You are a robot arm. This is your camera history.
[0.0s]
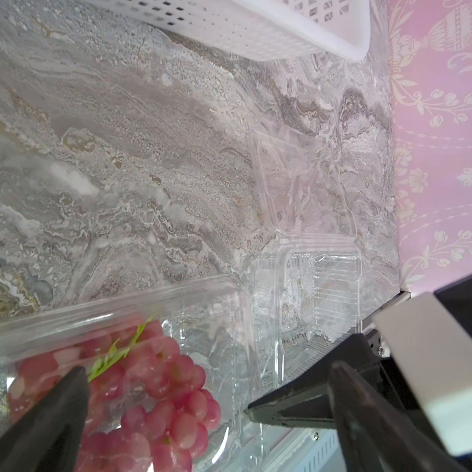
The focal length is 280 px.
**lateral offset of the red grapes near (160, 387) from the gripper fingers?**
The left/right gap between the gripper fingers and the red grapes near (160, 387) measures 3.3cm to the left.

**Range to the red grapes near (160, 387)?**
The distance from the camera to the red grapes near (160, 387) is 18.5cm.

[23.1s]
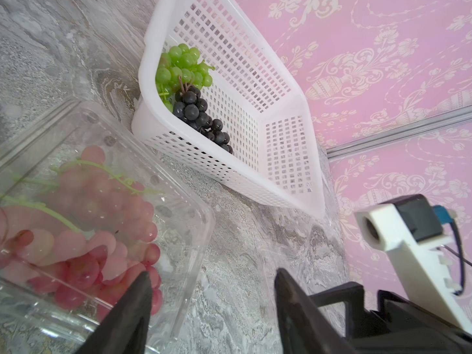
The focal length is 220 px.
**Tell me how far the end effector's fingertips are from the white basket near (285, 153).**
From the fingertips, the distance to the white basket near (285, 153) comes to 38.4cm.

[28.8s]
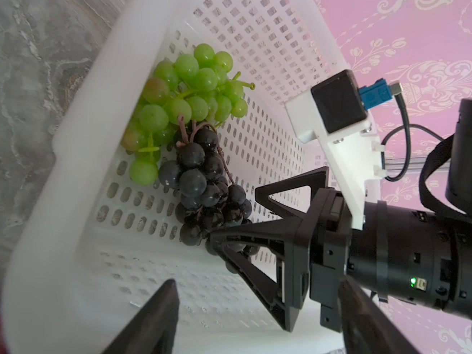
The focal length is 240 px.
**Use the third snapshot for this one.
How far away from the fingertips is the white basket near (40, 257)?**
Distance from the claw tips to the white basket near (40, 257) is estimated at 7.1cm.

